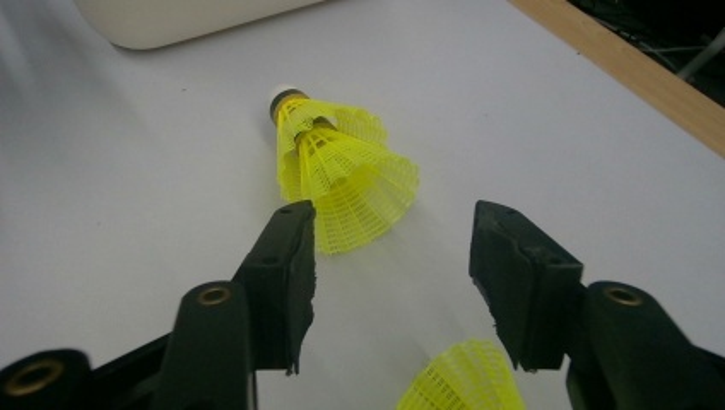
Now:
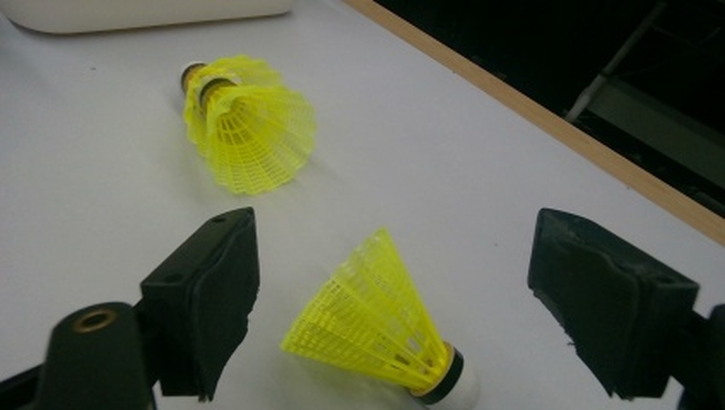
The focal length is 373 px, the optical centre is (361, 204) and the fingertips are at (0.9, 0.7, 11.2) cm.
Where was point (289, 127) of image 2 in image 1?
[387, 175]
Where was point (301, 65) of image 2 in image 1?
[396, 62]
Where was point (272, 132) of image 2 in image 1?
[368, 177]
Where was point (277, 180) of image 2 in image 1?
[373, 231]
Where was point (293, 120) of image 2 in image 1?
[392, 170]
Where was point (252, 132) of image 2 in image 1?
[345, 174]
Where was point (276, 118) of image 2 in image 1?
[372, 164]
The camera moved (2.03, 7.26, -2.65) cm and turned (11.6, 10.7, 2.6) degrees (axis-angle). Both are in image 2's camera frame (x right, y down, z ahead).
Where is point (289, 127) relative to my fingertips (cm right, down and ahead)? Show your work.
In image 1: (387, 175)
Lens distortion: small
With the camera's turn undone = (387, 175) rotated by (-11.6, -10.7, -2.6) degrees = (317, 251)
Shift in y = 251 - 127 = 124 px
Pixels from centre = 251 - 204 = 47 px
Depth = (focal length · move down - pixels from centre · move ahead) / shift = (373 · 7.26 - 47 · (-2.65)) / 124 = (2707.98 - (-124.55)) / 124 = 2832.53 / 124 = 22.8 cm
Right of the camera = (x - centre x) · depth / focal length = (289 - 361) · 22.8 / 373 = -4.4 cm
Down from the camera = (y - centre y) · depth / focal length = (127 - 204) · 22.8 / 373 = -4.7 cm
Offset = (right, down, depth) - fingertips = (-4.4, -4.7, 22.8) - (0.9, 0.7, 11.2) = (-5.3, -5.4, 11.6) cm
Between the fingers? no
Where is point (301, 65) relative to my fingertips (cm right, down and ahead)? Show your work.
In image 1: (396, 62)
Lens distortion: small
With the camera's turn undone = (396, 62) rotated by (-11.6, -10.7, -2.6) degrees = (321, 144)
Shift in y = 144 - 65 = 79 px
Pixels from centre = 144 - 204 = -60 px
Depth = (focal length · move down - pixels from centre · move ahead) / shift = (373 · 7.26 - (-60) · (-2.65)) / 79 = (2707.98 - 159) / 79 = 2548.98 / 79 = 32.3 cm
Right of the camera = (x - centre x) · depth / focal length = (301 - 361) · 32.3 / 373 = -5.2 cm
Down from the camera = (y - centre y) · depth / focal length = (65 - 204) · 32.3 / 373 = -12.0 cm
Offset = (right, down, depth) - fingertips = (-5.2, -12.0, 32.3) - (0.9, 0.7, 11.2) = (-6.1, -12.7, 21.1) cm
Between the fingers? no
